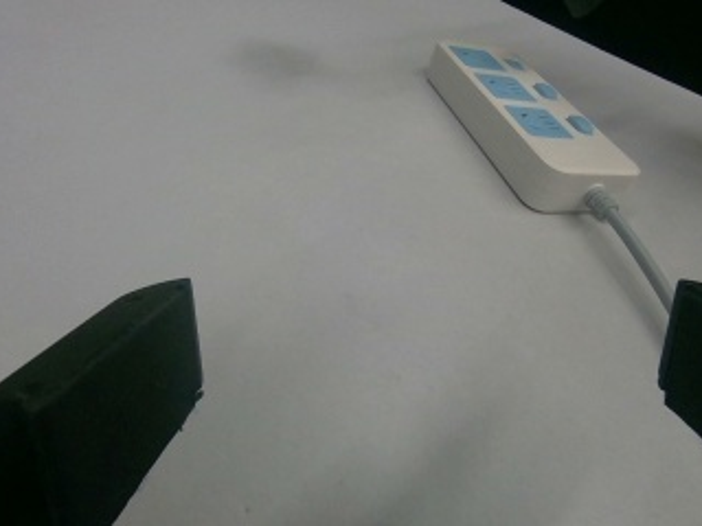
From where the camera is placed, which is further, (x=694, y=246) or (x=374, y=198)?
(x=694, y=246)

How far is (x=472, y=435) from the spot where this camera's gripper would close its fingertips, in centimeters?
7.4

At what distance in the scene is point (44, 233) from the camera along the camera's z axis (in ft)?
0.619

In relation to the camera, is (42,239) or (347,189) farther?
(347,189)

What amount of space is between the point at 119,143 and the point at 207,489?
0.171 meters

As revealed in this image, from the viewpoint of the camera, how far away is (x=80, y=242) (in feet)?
0.618

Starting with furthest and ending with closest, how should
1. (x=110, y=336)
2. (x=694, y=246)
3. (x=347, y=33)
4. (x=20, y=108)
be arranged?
(x=347, y=33) > (x=694, y=246) > (x=20, y=108) > (x=110, y=336)

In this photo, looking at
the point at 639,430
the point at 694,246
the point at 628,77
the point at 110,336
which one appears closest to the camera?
the point at 110,336

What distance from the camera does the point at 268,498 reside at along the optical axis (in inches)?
5.37

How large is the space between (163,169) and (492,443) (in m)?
0.184

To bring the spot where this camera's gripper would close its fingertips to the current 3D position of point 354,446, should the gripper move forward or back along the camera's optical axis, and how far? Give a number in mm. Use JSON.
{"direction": "forward", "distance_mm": 38}

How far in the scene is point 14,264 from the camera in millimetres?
176

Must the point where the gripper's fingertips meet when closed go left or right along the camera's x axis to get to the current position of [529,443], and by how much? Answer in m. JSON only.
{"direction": "right", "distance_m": 0.044}

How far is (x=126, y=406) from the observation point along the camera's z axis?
6.8 cm

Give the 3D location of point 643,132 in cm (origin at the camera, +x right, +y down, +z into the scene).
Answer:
(24.4, -10.9, 37.8)

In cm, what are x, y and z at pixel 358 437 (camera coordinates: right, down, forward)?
(0.3, 5.6, 15.3)

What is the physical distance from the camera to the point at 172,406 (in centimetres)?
7.9

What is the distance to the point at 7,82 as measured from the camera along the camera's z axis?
0.252 meters

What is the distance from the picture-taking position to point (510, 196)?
0.269 metres

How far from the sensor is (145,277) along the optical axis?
182 mm

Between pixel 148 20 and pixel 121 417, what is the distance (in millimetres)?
341

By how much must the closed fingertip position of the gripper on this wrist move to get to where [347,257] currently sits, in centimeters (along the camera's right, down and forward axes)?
(-1.9, -1.0, 9.6)

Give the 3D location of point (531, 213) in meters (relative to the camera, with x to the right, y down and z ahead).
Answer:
(0.102, -0.028, 0.260)

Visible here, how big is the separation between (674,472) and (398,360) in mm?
108

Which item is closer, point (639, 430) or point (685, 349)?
point (685, 349)

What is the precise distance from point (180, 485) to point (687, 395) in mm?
126

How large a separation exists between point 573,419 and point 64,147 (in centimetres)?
24.5
